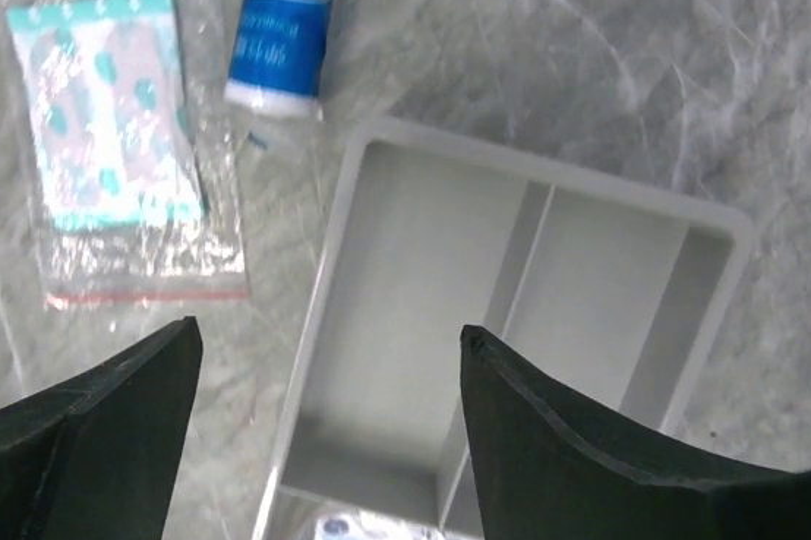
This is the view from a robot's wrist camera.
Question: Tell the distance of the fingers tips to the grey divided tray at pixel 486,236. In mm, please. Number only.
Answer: 126

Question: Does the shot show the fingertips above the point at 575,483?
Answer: yes

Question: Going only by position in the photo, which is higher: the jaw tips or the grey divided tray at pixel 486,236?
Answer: the grey divided tray at pixel 486,236

